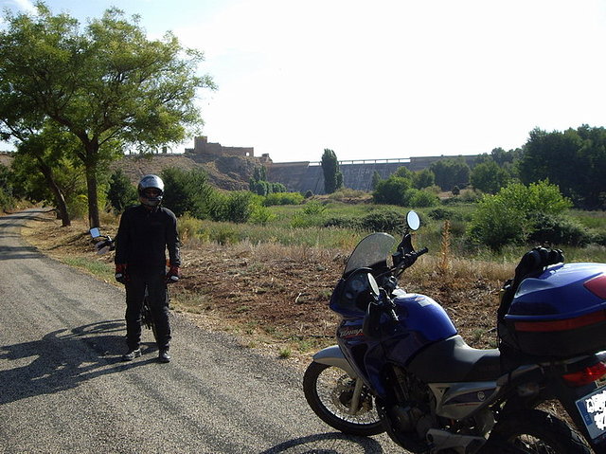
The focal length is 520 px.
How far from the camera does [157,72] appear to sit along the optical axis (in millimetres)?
25891

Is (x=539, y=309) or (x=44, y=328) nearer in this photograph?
(x=539, y=309)

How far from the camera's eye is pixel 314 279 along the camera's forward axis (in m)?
11.0

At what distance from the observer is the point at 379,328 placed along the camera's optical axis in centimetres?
335

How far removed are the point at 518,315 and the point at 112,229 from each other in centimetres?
2678

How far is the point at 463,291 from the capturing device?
8.86 meters

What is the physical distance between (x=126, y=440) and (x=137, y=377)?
1469mm

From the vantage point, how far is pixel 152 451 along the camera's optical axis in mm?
3943

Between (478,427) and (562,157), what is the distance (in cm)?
7983

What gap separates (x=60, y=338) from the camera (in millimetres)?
7102

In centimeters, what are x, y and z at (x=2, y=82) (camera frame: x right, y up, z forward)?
(-1354, 648, 2345)

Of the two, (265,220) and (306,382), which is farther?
(265,220)

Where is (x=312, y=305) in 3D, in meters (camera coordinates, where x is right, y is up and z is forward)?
(0.17, -1.35, 8.93)

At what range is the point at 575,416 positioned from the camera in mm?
2529

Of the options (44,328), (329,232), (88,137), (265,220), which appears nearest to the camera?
(44,328)

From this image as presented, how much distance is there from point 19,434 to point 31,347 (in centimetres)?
275

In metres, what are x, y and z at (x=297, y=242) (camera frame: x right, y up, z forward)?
(-0.19, -0.56, 19.36)

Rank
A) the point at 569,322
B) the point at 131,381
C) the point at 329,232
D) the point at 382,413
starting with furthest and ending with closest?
1. the point at 329,232
2. the point at 131,381
3. the point at 382,413
4. the point at 569,322

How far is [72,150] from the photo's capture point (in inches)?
1033

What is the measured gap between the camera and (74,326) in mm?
7750

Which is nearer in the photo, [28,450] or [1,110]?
[28,450]

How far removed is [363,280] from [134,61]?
23692 millimetres

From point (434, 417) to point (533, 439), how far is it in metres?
0.61
